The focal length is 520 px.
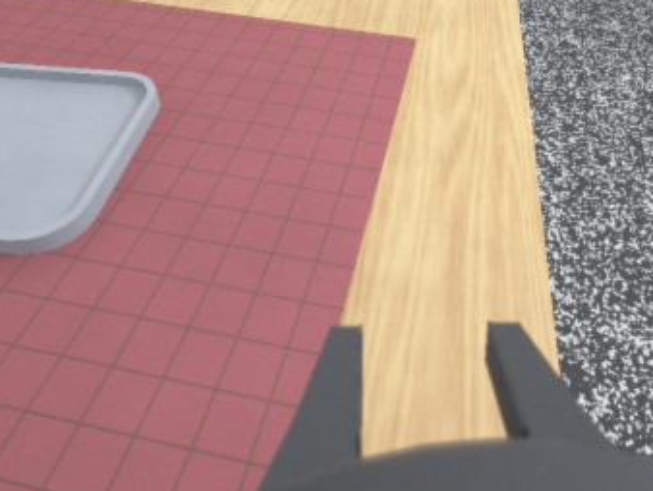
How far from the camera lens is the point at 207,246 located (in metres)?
0.26

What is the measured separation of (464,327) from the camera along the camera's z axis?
0.743 feet

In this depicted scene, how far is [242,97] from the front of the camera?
0.32 meters

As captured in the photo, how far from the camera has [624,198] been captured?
1.29 meters

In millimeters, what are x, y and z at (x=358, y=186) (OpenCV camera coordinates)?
(19, -33, 274)

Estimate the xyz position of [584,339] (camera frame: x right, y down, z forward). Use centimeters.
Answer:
(54.6, 18.8, 107.6)

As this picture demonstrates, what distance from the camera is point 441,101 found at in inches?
12.49

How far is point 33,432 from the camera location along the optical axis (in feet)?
0.69

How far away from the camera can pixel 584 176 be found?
1.34 metres

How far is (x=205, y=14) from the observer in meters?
0.38

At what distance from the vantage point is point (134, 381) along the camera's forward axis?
0.721 ft
